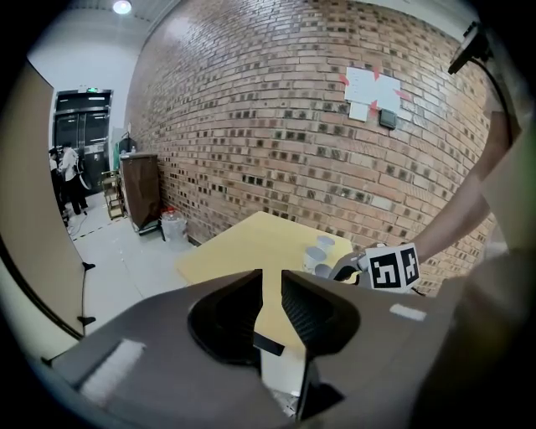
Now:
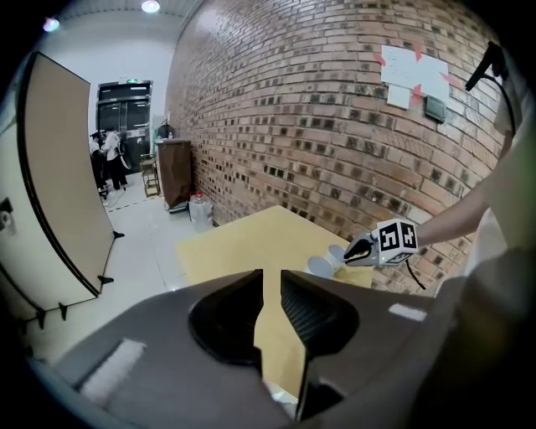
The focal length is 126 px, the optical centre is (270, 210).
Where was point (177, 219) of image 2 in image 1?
[149, 241]
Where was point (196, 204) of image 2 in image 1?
[169, 221]
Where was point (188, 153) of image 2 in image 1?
[155, 168]
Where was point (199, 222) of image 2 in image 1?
[174, 240]
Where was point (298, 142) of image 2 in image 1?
[274, 153]
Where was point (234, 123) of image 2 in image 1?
[207, 135]
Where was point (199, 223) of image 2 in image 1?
[174, 241]
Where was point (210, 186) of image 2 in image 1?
[182, 201]
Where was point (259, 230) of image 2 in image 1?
[251, 235]
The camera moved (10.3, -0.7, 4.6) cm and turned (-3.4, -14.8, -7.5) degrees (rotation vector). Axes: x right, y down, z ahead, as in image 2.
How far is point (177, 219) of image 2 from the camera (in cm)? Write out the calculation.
Match in image 1: (149, 241)
Lens distortion: too large to triangulate
Estimated depth ≈ 161.5 cm
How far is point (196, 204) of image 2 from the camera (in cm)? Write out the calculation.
Match in image 1: (169, 221)
Lens distortion: too large to triangulate
Estimated depth ≈ 132.7 cm
